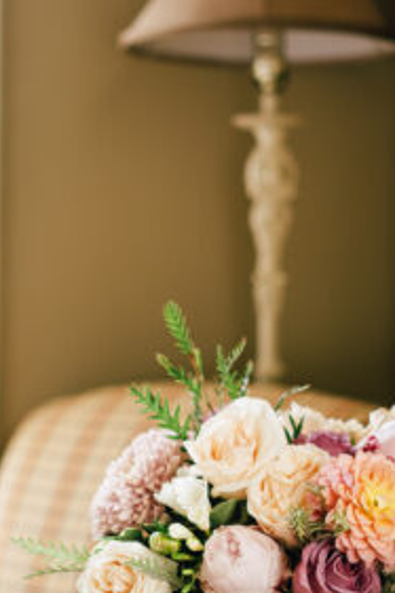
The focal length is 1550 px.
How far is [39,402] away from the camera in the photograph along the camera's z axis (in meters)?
2.55

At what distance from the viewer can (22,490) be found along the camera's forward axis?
2.31 metres

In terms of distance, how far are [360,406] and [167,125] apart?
65 cm

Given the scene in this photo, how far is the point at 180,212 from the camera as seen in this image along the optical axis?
2543 millimetres

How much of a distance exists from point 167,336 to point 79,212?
0.83 ft

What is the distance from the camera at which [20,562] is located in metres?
2.24

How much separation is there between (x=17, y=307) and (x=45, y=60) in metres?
0.41

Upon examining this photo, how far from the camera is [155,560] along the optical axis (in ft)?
4.99

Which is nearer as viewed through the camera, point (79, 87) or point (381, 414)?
point (381, 414)

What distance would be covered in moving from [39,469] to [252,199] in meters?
0.57

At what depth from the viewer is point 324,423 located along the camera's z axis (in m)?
1.63

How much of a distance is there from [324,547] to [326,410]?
0.62 meters

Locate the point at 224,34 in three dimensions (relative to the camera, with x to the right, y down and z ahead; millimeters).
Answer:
(41, -396, 2364)

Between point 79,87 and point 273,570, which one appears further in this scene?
point 79,87

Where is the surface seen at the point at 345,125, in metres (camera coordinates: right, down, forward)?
(0.24, -0.28, 2.55)

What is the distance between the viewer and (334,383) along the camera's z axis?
2528 millimetres

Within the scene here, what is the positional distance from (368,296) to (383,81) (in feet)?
1.15

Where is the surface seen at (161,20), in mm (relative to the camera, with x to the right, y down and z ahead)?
(-51, -393, 2217)

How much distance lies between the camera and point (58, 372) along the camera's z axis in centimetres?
254

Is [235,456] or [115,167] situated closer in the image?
[235,456]

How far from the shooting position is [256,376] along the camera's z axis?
94.9 inches
